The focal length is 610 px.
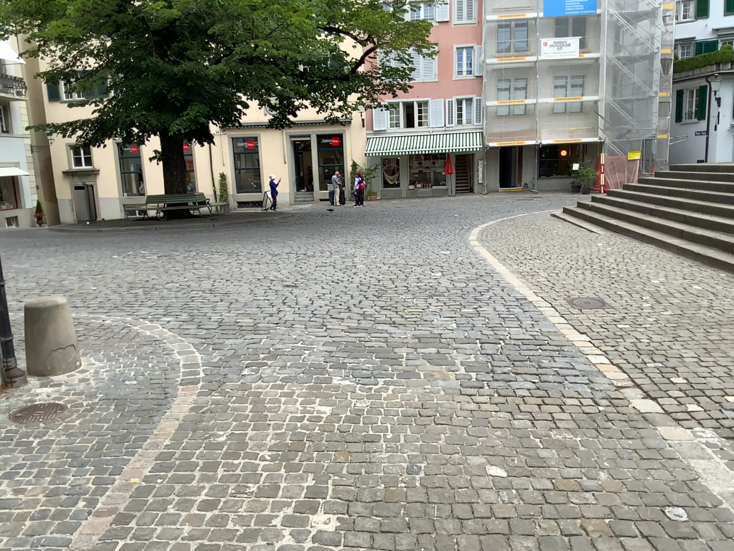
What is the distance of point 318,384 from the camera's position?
12.6ft

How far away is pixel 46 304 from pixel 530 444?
306cm

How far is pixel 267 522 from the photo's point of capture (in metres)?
2.38

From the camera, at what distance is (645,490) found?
2.60m

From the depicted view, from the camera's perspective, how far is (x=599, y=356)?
14.4 ft

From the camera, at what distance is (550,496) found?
2.56 m

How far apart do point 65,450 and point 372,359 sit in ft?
6.89

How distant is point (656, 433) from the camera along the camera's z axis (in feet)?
10.3

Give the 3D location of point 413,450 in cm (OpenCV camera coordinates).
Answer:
(25, 85, 298)

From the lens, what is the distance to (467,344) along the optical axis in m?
4.73

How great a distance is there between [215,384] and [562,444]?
208 cm

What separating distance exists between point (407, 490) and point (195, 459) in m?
1.02

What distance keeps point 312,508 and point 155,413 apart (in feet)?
4.36

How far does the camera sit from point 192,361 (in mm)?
4238

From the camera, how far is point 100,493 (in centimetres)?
257

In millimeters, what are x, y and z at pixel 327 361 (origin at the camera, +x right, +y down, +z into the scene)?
(-240, 604, 4293)

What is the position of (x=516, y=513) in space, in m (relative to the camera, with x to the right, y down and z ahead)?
(0.62, 0.95, 2.43)
